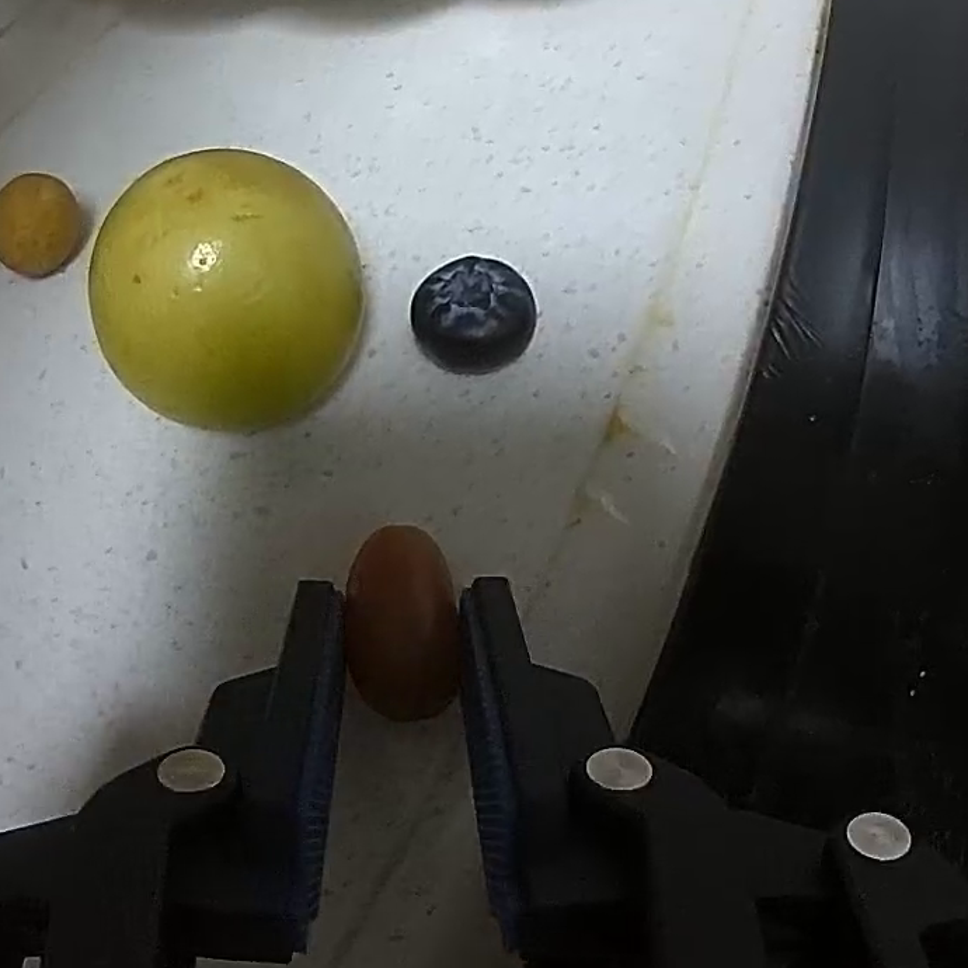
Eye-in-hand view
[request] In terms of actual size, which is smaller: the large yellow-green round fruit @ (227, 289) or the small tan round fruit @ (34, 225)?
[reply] the small tan round fruit
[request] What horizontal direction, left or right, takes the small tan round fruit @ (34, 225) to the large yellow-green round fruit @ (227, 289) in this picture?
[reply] right
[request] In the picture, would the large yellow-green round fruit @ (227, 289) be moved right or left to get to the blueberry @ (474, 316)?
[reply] right
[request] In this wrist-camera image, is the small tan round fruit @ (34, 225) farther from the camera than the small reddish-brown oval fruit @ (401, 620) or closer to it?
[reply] farther
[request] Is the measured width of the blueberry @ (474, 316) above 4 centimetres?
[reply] nope
